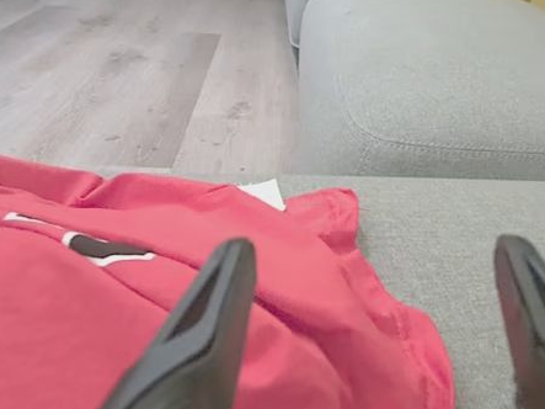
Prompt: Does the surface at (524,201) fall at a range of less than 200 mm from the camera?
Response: No

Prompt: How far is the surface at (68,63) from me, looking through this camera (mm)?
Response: That's 1881 mm.

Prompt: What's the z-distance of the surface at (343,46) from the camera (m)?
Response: It's roughly 0.871 m from the lens.

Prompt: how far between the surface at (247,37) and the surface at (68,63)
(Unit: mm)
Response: Roughly 694 mm in a straight line.

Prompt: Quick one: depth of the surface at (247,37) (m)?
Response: That's 2.309 m.

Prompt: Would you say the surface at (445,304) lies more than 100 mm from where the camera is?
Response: Yes

